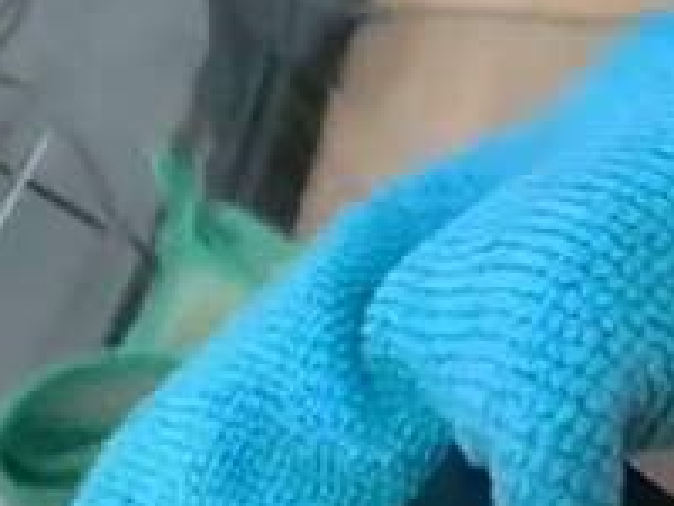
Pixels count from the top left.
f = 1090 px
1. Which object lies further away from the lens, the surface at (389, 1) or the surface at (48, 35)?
the surface at (48, 35)
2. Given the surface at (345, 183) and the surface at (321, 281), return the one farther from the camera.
the surface at (345, 183)
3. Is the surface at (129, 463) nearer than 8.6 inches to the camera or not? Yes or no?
yes
